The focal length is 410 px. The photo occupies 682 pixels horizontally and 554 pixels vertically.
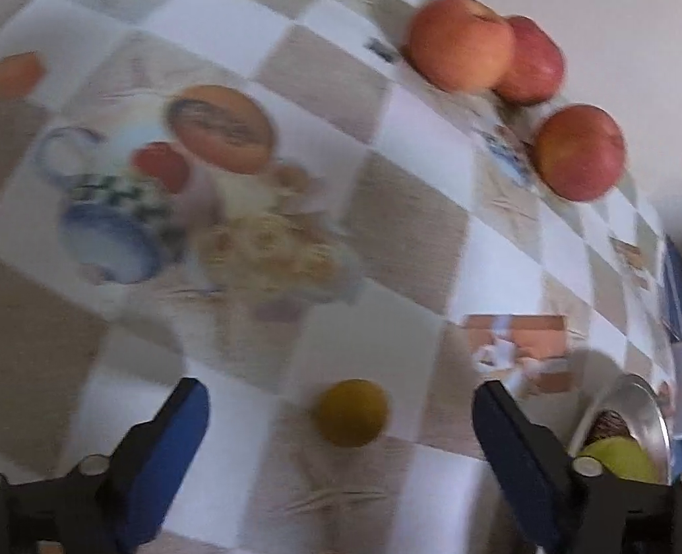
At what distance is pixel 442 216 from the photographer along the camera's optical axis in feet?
0.670

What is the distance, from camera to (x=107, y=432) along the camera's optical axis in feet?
0.366

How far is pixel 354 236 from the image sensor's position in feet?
0.584

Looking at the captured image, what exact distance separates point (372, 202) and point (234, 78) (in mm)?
88

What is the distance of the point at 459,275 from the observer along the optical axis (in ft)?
0.658

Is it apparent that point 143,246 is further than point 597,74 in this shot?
No

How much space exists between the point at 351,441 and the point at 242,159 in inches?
4.72

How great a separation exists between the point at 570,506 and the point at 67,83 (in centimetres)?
22.0

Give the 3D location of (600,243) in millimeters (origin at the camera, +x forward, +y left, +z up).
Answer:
(306, -230, 29)

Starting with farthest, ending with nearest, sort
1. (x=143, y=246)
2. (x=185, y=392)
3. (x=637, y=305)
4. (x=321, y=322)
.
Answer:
1. (x=637, y=305)
2. (x=321, y=322)
3. (x=143, y=246)
4. (x=185, y=392)

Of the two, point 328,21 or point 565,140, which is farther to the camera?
point 565,140

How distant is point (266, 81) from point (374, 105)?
0.199ft

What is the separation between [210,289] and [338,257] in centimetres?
5.6

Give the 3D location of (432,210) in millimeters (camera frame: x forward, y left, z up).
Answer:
(202, -47, 34)

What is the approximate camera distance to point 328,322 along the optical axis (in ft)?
0.535

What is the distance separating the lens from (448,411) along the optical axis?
18.0 centimetres

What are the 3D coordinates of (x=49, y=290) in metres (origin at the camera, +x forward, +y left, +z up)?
(0.114, 0.101, -0.005)

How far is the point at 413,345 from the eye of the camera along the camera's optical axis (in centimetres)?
17.9

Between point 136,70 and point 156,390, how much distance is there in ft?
0.445

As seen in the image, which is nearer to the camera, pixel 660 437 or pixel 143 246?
pixel 143 246

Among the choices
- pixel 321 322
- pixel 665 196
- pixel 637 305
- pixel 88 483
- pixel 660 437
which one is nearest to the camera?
pixel 88 483

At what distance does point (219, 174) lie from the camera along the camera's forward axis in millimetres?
156

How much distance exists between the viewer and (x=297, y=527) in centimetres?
13.2
